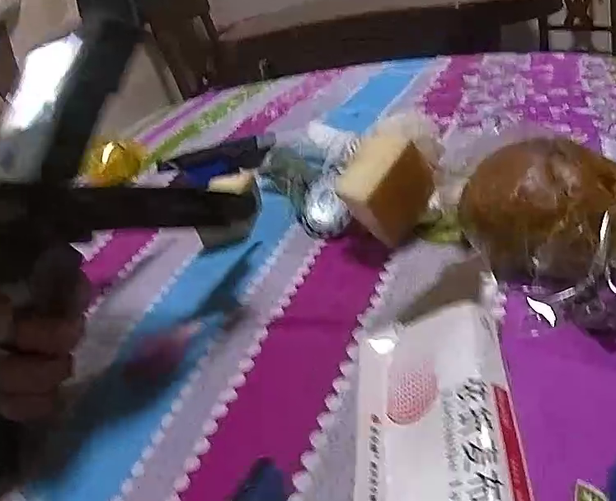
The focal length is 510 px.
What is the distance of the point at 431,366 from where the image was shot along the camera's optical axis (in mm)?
163

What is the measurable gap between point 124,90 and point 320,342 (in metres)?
2.087

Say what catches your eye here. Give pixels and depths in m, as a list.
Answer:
- white tablet box (449, 468): 0.124 m

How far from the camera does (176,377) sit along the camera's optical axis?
232 millimetres

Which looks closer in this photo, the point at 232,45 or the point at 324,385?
the point at 324,385

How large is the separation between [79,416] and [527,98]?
1.462 ft

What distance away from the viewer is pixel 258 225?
338mm

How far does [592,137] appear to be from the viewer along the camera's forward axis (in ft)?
1.106

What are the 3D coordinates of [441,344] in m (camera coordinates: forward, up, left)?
(0.168, -0.032, -0.046)

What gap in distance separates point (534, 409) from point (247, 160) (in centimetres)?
35.4

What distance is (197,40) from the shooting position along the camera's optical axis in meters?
2.196

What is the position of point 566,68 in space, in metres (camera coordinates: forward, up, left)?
(0.522, 0.229, -0.289)

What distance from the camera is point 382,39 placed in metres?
1.250

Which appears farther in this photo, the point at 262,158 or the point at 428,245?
the point at 262,158

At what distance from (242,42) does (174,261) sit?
1.243 metres

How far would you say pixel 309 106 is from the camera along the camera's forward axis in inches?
22.43

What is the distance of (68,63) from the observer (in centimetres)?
20.0
